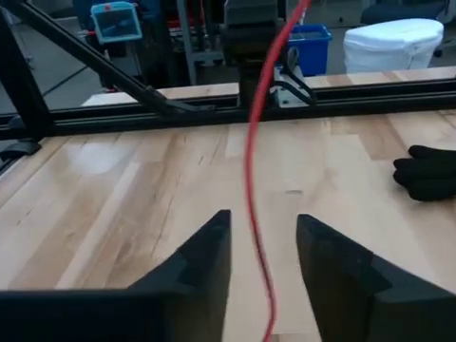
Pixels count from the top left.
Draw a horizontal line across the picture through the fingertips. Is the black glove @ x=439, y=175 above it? Yes.
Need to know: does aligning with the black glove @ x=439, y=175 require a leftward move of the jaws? no
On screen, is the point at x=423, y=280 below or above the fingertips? In the photo, the point at x=423, y=280 is below the fingertips.
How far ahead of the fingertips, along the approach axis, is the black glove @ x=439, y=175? 19cm along the approach axis.
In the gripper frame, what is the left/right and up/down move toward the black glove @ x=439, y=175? You'd move 19cm right and 5cm down.
